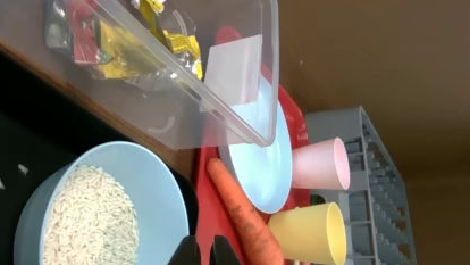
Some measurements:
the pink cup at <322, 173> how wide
About 8 centimeters.
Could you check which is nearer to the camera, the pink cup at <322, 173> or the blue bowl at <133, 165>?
The blue bowl is closer to the camera.
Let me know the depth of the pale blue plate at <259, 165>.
About 49 centimeters from the camera.
